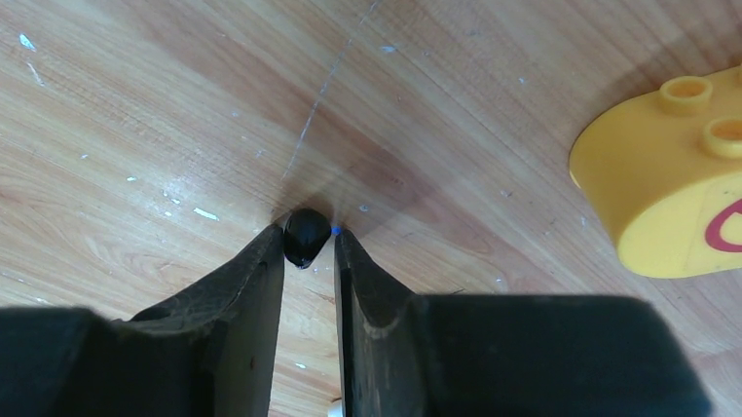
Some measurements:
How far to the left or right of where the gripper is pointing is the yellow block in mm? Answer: It comes to 83 mm to the right.
